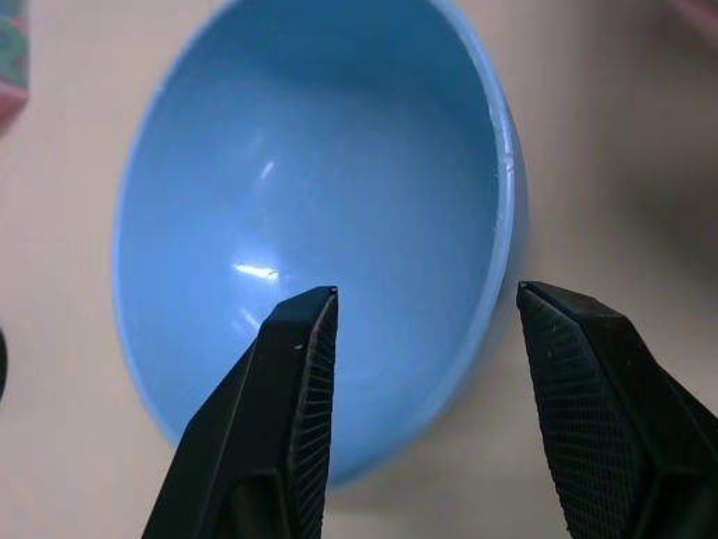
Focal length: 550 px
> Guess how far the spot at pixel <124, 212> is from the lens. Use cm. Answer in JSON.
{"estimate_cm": 19.2}
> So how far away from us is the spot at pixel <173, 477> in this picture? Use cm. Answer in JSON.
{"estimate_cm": 6.2}
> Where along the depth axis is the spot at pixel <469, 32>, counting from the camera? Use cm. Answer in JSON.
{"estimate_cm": 10.8}
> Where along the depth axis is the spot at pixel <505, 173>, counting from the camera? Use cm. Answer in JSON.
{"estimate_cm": 9.9}
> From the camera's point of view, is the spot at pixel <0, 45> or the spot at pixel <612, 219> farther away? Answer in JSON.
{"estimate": "spot at pixel <0, 45>"}
